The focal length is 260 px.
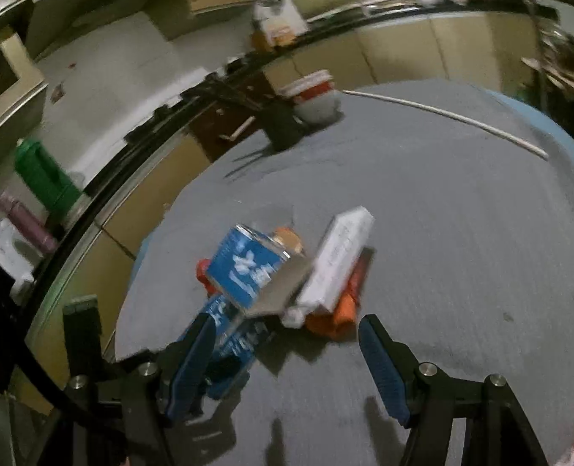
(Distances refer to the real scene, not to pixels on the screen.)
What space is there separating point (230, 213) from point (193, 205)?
0.527ft

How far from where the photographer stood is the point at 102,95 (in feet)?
3.106

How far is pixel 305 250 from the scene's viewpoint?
11.96 inches

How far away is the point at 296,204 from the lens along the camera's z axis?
0.376 metres

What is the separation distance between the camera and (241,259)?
0.671 feet

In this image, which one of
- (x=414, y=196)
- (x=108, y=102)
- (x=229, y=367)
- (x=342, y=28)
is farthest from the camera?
(x=342, y=28)

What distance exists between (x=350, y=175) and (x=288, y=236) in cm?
13.9

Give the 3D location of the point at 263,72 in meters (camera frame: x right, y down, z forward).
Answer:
(-0.117, -0.809, 1.123)

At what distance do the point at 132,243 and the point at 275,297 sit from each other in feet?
1.989

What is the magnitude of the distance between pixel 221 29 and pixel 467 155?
2135mm

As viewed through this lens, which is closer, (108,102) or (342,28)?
(108,102)

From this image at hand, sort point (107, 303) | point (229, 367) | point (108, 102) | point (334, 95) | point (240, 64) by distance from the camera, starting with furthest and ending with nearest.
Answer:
1. point (240, 64)
2. point (108, 102)
3. point (107, 303)
4. point (334, 95)
5. point (229, 367)

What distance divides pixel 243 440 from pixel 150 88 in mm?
1621

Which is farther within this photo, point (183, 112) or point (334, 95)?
point (183, 112)

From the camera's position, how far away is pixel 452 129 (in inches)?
12.94

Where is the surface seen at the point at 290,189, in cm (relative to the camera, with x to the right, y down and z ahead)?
(0.6, -7.0, 41.2)

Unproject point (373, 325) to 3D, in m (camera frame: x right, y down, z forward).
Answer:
(0.037, 0.039, 0.101)

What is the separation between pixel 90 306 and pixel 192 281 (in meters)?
0.235

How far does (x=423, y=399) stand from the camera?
0.060 meters

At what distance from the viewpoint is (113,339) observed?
0.551m

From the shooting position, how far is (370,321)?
10.4cm

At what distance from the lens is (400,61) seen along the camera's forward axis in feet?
3.621

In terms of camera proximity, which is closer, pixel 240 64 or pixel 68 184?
pixel 68 184
